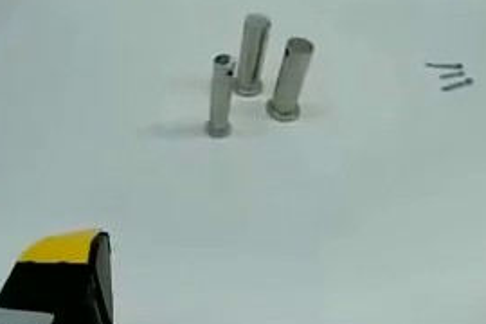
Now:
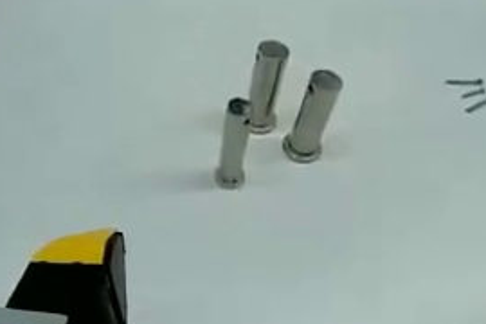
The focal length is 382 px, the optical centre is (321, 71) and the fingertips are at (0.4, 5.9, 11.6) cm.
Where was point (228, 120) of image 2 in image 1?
[214, 76]
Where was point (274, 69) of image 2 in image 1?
[258, 38]
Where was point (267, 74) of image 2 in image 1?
[252, 43]
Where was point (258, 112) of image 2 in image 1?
[245, 76]
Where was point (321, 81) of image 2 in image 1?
[296, 46]
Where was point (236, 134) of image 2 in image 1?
[222, 85]
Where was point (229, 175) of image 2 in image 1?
[217, 126]
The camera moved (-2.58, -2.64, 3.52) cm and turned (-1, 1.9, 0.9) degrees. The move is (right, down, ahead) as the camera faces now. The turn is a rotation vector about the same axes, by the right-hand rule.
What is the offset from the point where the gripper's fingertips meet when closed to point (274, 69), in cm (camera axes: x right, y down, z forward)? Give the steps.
Match in image 1: (258, 38)
Lens distortion: small
Without the rotation = (258, 38) rotated by (1, -1.9, -0.9) degrees = (244, 32)
Parallax in y = 32 − 69 = -37 px
Pixels from centre = 32 − 71 = -39 px
Depth = (focal length × move down − pixels from centre × move ahead) / parallax = (382 × (-2.64) − (-39) × 3.52) / (-37) = (-1008.48 − (-137.28)) / (-37) = -871.2 / (-37) = 23.5 cm
Right of the camera = (x − centre x) × depth / focal length = (274 − 321) × 23.5 / 382 = -2.9 cm
Down from the camera = (y − centre y) × depth / focal length = (69 − 71) × 23.5 / 382 = -0.1 cm
Offset = (right, down, depth) − fingertips = (-2.9, -0.1, 23.5) − (0.4, 5.9, 11.6) = (-3.3, -6.0, 11.9) cm
Would closing now pinch that exact spot? no
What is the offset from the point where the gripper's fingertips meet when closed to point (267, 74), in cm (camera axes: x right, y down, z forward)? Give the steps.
Match in image 1: (252, 43)
Lens distortion: small
Without the rotation = (252, 43) rotated by (1, -1.9, -0.9) degrees = (238, 37)
Parallax in y = 37 − 74 = -37 px
Pixels from centre = 37 − 71 = -34 px
Depth = (focal length × move down − pixels from centre × move ahead) / parallax = (382 × (-2.64) − (-34) × 3.52) / (-37) = (-1008.48 − (-119.68)) / (-37) = -888.8 / (-37) = 24.0 cm
Right of the camera = (x − centre x) × depth / focal length = (267 − 321) × 24.0 / 382 = -3.4 cm
Down from the camera = (y − centre y) × depth / focal length = (74 − 71) × 24.0 / 382 = 0.2 cm
Offset = (right, down, depth) − fingertips = (-3.4, 0.2, 24.0) − (0.4, 5.9, 11.6) = (-3.8, -5.7, 12.4) cm
Would closing now pinch that exact spot? no
